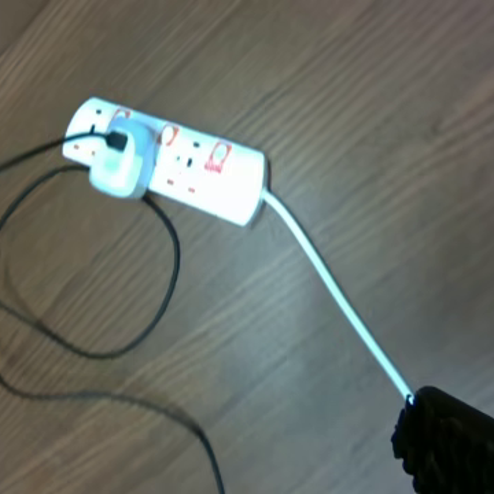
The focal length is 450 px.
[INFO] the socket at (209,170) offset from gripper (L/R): 0.011 m to the right
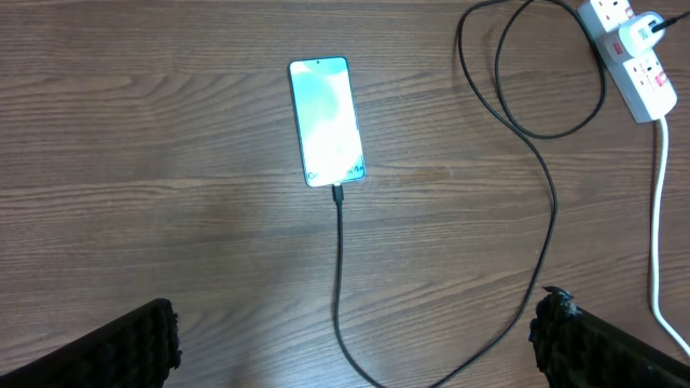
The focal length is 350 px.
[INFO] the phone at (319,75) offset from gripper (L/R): 0.033 m to the left
